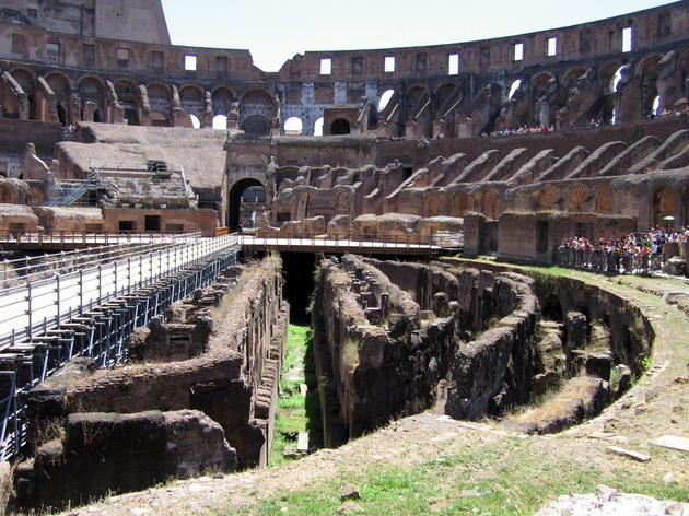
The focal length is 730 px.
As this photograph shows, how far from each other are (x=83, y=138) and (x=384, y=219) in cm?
2300

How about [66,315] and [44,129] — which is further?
[44,129]

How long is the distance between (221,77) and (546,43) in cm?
2506

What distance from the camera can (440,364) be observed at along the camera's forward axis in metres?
12.2

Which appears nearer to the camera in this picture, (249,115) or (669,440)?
(669,440)

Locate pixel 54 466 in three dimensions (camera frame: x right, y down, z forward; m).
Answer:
(-2.38, 1.70, 6.01)

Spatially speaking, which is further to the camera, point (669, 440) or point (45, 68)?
point (45, 68)

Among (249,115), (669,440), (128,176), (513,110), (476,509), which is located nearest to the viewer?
(476,509)

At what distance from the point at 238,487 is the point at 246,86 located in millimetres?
55220

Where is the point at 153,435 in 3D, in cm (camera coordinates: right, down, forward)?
(-162, 151, 624)

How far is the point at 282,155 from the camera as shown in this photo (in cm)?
5094

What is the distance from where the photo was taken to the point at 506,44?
54.1 meters

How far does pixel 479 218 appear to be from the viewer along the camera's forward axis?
1185 inches

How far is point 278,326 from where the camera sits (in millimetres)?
20531

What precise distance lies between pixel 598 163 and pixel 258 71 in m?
33.3

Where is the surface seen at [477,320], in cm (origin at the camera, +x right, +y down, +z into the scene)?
(362, 171, 2003)

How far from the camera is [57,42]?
55562 mm

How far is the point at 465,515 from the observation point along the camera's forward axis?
16.5ft

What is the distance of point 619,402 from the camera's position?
8.79m

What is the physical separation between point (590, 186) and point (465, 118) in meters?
19.8

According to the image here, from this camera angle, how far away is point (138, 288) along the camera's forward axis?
1423 cm

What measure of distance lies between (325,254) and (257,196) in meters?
27.3

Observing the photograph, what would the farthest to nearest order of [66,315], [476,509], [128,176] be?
[128,176] > [66,315] > [476,509]
